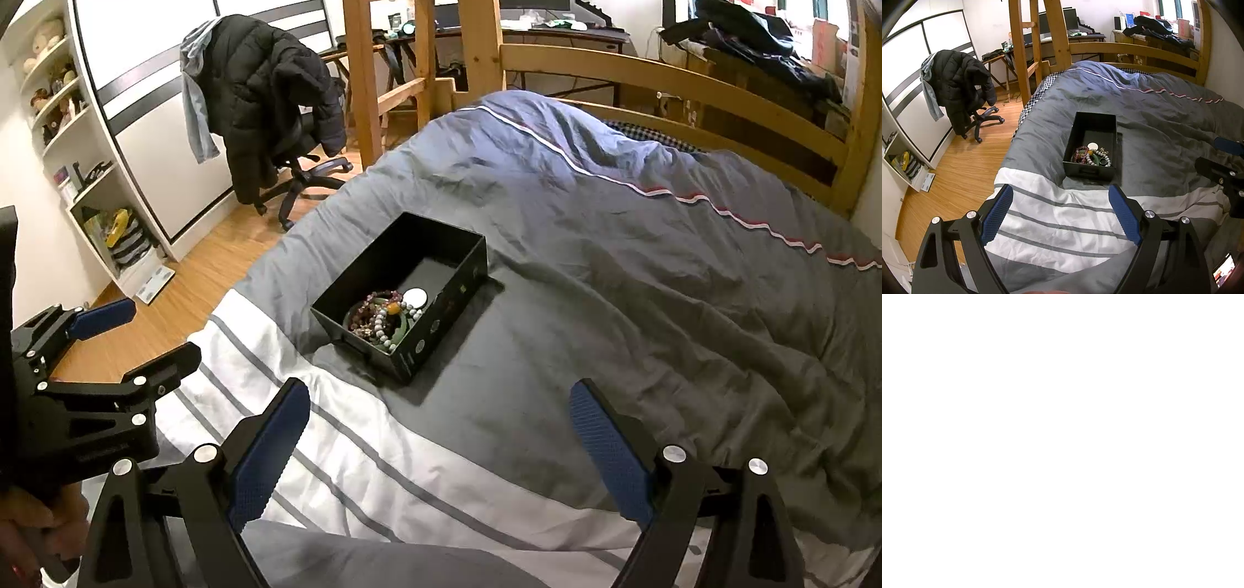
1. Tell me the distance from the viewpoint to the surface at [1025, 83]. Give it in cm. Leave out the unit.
61.0
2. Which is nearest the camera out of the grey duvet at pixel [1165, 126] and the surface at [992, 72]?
grey duvet at pixel [1165, 126]
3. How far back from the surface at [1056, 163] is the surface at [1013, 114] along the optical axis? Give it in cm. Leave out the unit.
124.6
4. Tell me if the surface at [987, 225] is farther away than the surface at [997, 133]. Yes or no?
no
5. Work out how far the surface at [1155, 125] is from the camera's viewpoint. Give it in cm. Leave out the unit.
38.6
